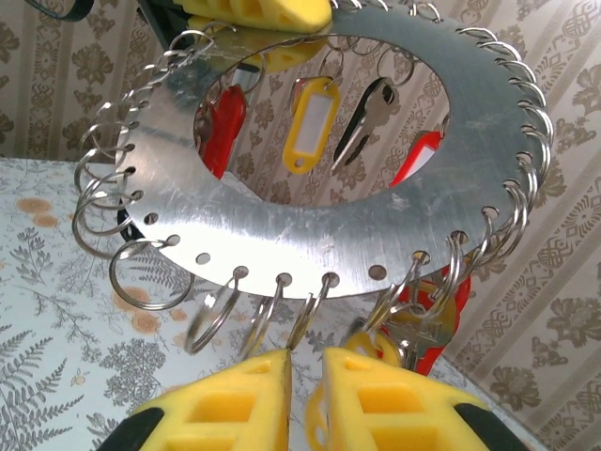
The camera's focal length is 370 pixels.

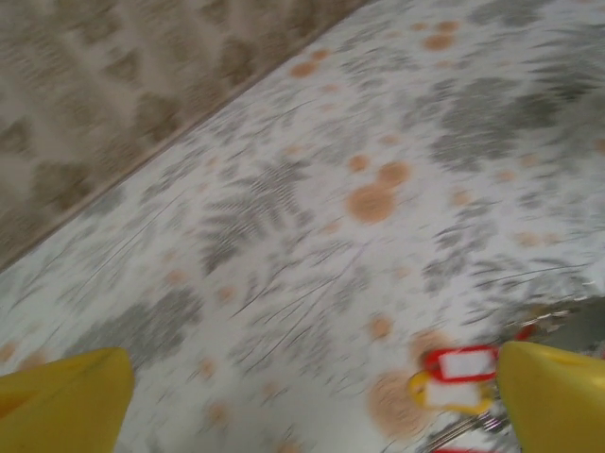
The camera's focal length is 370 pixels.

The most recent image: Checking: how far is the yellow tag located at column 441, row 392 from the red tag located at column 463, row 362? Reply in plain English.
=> Around 25 millimeters, point to point.
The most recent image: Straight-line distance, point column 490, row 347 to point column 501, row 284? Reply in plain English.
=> Estimated: 50 millimeters.
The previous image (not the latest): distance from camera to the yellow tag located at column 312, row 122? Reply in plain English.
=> Depth: 185 millimeters.
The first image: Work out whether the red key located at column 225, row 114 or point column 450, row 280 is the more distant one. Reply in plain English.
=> The red key located at column 225, row 114, I'd say.
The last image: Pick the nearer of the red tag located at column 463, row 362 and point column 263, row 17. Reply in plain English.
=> The nearer one is the red tag located at column 463, row 362.
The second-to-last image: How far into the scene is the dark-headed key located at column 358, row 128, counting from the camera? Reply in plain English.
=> It's roughly 175 millimeters from the lens.
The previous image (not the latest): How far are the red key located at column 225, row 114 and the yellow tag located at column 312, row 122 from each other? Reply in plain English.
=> I get 45 millimeters.
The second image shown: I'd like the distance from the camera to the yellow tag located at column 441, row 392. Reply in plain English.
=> 236 millimeters or so.
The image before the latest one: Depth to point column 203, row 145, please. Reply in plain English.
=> Somewhere near 153 millimeters.
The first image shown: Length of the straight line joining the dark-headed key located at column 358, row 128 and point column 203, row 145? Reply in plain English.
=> Estimated: 73 millimeters.
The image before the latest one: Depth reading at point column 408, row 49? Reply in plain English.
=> It's about 134 millimeters away.
